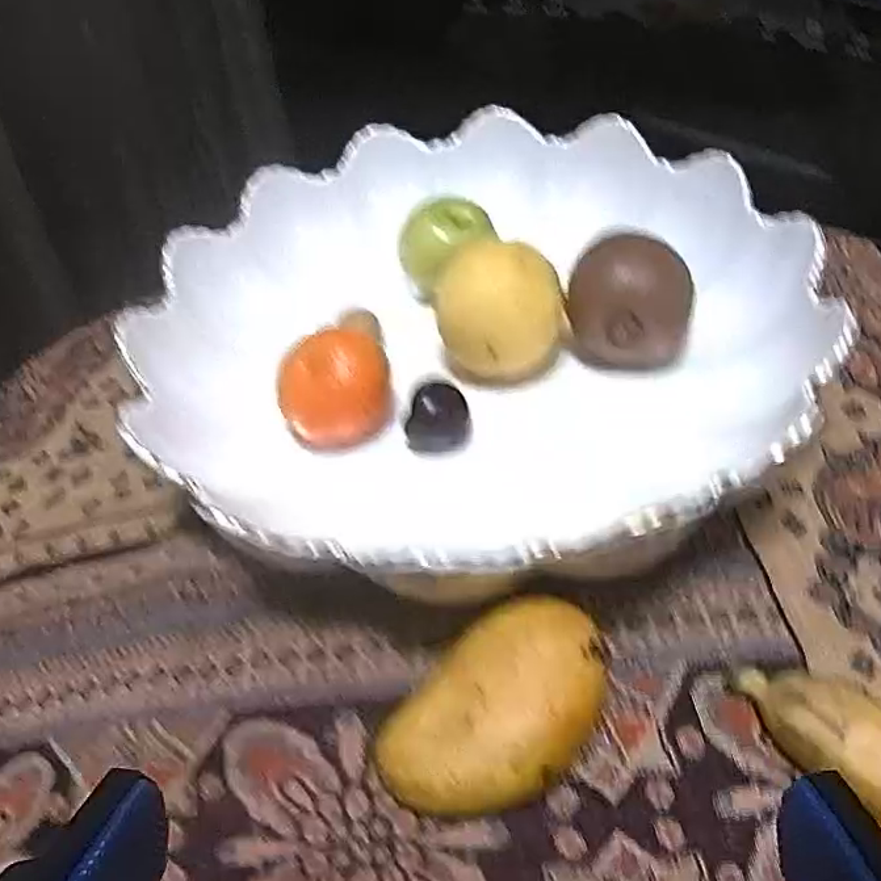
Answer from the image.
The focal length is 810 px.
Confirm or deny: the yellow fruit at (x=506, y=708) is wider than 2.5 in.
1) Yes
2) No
2)
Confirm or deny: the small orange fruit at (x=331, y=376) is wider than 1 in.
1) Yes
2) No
1)
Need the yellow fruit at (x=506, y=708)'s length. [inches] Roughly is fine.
3 in
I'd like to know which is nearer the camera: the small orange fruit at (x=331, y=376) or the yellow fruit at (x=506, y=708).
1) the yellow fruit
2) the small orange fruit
1)
